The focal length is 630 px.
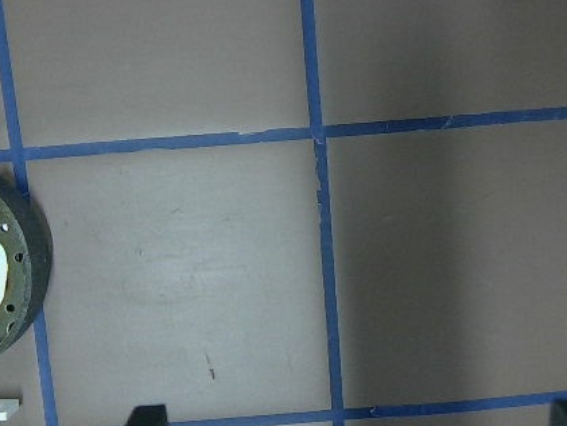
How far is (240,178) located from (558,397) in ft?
1.09

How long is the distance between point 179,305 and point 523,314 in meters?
0.29

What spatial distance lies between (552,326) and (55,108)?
0.44m

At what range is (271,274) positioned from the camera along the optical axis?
0.52 meters

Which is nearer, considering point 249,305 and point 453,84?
point 453,84

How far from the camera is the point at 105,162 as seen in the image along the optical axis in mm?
507

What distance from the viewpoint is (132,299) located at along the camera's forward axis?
53.2 centimetres

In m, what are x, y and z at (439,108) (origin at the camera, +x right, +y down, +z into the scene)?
(0.123, -0.082, 0.491)

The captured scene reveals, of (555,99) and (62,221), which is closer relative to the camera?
(555,99)

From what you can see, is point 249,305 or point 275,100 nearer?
point 275,100

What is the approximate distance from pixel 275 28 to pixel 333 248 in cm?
18.1

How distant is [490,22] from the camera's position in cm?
47.5

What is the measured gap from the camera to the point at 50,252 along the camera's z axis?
52.4 centimetres

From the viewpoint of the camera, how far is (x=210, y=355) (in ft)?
1.77

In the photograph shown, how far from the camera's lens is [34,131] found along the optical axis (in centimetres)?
50.4

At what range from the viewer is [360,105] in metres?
0.49

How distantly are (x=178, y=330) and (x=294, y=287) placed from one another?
0.10 m

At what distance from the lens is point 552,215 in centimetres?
50.6

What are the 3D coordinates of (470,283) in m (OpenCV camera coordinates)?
(0.156, 0.059, 0.521)

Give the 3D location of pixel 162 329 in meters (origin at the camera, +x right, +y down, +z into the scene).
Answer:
(-0.101, 0.097, 0.537)

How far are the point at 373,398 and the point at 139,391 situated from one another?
20.0 cm
